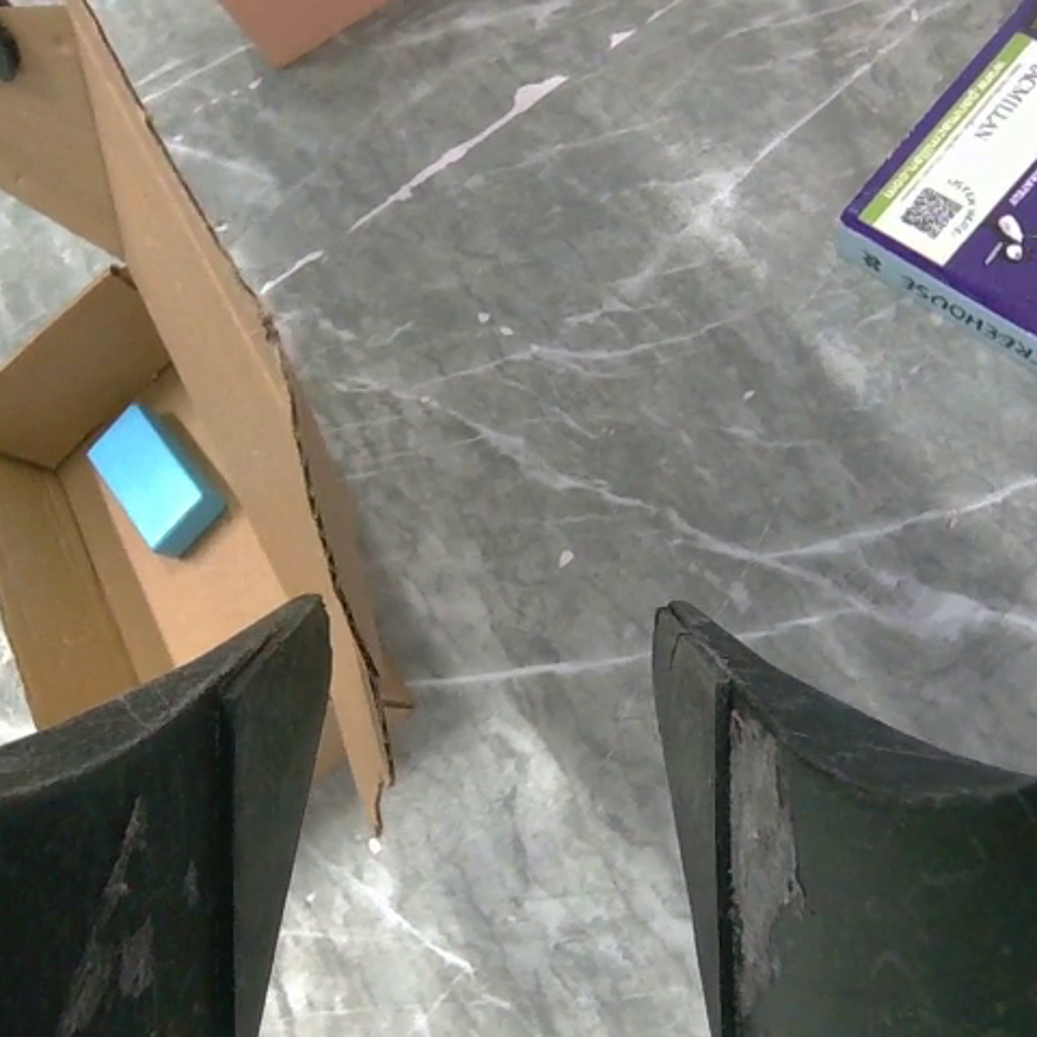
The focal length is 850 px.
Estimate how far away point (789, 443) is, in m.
0.253
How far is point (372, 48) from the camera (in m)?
0.352
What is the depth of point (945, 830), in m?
0.053
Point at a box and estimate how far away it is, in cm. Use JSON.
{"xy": [1033, 210], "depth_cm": 22.6}
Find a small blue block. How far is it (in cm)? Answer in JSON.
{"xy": [158, 487], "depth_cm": 31.0}
